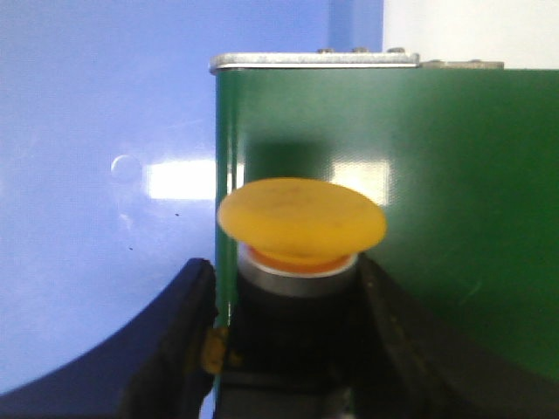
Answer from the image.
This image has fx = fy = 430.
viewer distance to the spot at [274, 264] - 10 cm
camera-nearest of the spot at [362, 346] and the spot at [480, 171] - the spot at [362, 346]
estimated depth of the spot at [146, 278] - 24 cm
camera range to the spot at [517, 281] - 17 cm
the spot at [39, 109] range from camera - 24 cm
